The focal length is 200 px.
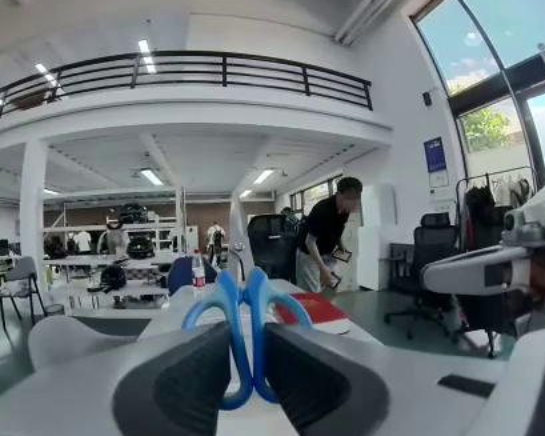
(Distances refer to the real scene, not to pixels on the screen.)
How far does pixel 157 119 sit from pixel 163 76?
855 mm

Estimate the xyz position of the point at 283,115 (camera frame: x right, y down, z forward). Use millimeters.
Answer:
(162, -1348, 2525)

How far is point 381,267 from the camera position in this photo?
3.000 metres

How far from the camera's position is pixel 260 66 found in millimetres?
2695

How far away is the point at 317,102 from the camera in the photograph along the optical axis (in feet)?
8.688

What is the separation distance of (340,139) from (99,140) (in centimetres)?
378.3

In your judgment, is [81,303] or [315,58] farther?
[315,58]

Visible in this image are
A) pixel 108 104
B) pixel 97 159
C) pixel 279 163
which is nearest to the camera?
pixel 108 104

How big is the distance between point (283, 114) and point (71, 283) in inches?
151.66

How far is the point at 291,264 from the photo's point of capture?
1.625 m

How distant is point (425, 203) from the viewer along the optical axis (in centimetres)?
269.0

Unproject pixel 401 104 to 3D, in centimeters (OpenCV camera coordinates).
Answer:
(213.7, -184.1, 285.8)

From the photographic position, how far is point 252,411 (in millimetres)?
251

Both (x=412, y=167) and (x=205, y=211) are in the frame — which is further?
(x=205, y=211)

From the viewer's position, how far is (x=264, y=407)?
0.856ft

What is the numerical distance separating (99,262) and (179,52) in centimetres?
306.4

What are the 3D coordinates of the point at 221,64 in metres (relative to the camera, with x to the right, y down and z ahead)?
(-0.668, -2.246, 2.496)

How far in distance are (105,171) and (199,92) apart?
3186 millimetres

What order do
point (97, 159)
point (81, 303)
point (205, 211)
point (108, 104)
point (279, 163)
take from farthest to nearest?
point (205, 211) > point (279, 163) > point (97, 159) > point (81, 303) > point (108, 104)

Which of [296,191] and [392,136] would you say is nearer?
[392,136]

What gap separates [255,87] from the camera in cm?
264.9

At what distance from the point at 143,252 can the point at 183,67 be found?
261.8cm

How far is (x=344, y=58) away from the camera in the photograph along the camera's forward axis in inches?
130.61
